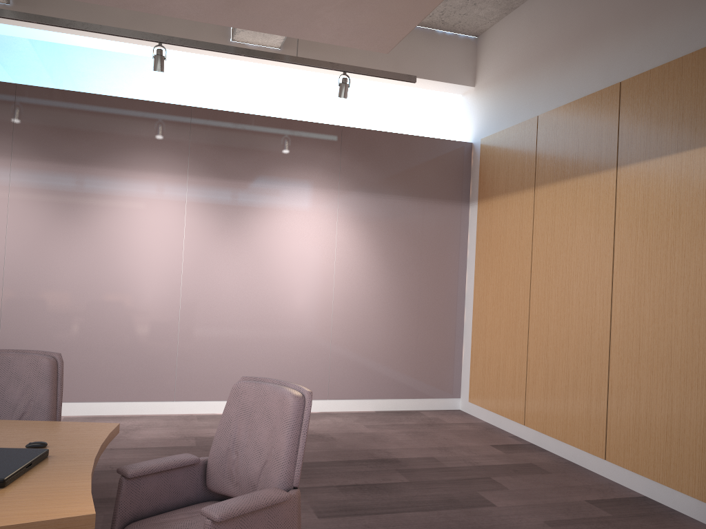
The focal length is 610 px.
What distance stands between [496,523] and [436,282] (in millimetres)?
3468

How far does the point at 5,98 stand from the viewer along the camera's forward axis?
5564 mm

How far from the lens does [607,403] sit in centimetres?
467

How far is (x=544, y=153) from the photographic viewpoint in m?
5.63

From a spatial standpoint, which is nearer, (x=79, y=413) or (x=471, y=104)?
(x=79, y=413)

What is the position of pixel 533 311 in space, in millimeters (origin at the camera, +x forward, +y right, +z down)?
(5657, 1668, 437)

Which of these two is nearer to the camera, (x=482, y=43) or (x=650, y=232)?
(x=650, y=232)

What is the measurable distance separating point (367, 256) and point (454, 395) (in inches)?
73.5

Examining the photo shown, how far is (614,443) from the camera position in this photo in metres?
4.57

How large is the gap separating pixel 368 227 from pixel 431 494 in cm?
320

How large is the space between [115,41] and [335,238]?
2.98 m

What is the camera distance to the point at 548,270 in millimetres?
5469

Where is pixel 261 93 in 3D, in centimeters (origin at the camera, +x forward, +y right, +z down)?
(660, -99, -185)

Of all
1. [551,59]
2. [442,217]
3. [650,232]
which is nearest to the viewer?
[650,232]

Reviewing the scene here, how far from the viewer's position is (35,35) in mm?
5941

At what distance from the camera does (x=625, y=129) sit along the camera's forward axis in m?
4.64

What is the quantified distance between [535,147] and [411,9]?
2447 millimetres

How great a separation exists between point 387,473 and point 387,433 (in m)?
1.18

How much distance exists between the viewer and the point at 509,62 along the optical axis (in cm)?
631

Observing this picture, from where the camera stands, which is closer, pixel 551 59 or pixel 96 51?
pixel 551 59

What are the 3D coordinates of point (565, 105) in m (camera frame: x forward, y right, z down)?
(5.37, 1.87, -1.40)

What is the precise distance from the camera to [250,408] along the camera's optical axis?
8.47ft

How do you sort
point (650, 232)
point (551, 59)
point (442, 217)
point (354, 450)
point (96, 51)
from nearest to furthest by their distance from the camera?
point (650, 232) < point (354, 450) < point (551, 59) < point (96, 51) < point (442, 217)
